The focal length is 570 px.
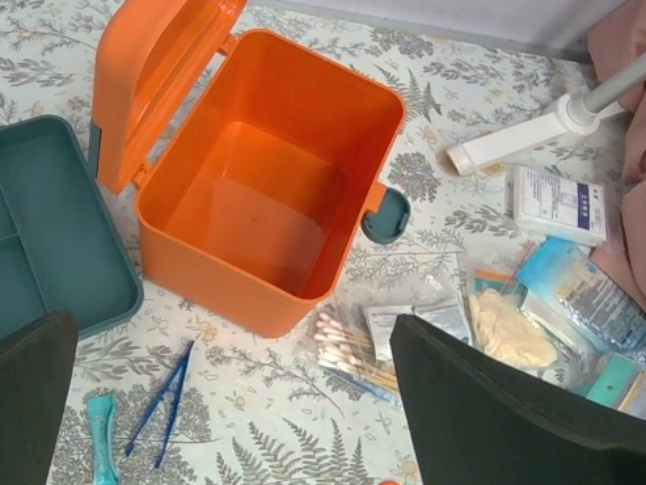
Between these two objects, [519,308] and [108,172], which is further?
[519,308]

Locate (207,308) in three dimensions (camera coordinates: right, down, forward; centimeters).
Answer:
(-10.2, 5.8, 48.6)

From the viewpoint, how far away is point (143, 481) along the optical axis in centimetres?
42.5

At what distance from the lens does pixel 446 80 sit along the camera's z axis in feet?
2.297

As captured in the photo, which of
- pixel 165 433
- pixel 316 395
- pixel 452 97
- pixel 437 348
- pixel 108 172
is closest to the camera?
pixel 437 348

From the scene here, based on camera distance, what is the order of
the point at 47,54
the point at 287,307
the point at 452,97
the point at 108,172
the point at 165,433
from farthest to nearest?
the point at 452,97 > the point at 47,54 > the point at 165,433 > the point at 287,307 > the point at 108,172

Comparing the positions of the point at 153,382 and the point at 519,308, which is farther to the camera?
the point at 519,308

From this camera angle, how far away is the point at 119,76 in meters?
0.253

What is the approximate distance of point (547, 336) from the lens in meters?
0.586

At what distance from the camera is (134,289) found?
47.3cm

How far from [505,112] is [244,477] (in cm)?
51.1

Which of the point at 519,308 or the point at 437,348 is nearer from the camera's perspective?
the point at 437,348

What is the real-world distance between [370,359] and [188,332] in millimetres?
166

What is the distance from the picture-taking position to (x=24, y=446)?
10.6 cm

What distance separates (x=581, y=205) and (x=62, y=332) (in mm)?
614

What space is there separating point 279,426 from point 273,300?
0.131 metres

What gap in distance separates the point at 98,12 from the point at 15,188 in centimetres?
23.8

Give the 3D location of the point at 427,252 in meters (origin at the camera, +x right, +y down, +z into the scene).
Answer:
(0.103, 0.010, 0.590)

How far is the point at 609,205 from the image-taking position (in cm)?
68.4

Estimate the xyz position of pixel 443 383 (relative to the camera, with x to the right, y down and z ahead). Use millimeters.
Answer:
(24, 28, 117)

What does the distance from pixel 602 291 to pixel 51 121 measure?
57.2 centimetres

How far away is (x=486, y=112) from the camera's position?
0.696 m

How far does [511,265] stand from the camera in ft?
2.010
